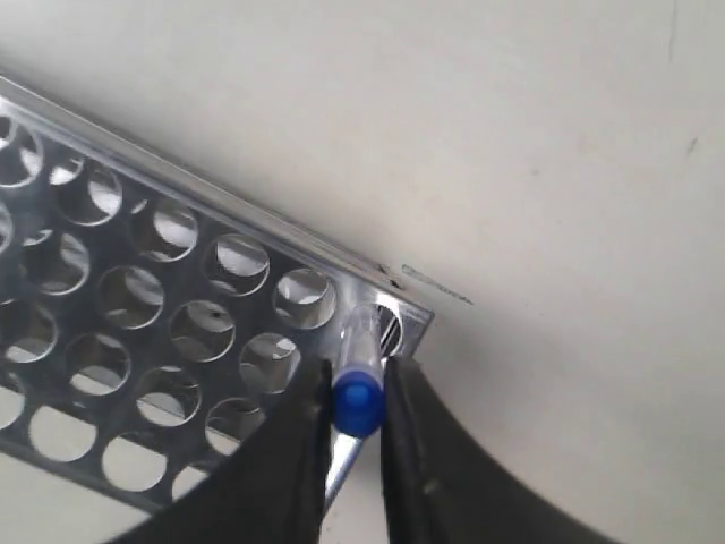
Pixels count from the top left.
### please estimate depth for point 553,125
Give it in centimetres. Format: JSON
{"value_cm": 28.3}

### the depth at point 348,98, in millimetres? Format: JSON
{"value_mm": 270}

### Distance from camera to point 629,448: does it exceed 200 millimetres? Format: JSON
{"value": true}

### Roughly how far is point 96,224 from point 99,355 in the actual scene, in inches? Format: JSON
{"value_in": 1.8}

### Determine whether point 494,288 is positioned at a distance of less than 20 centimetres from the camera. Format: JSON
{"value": false}

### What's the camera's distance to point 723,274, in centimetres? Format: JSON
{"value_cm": 30.1}

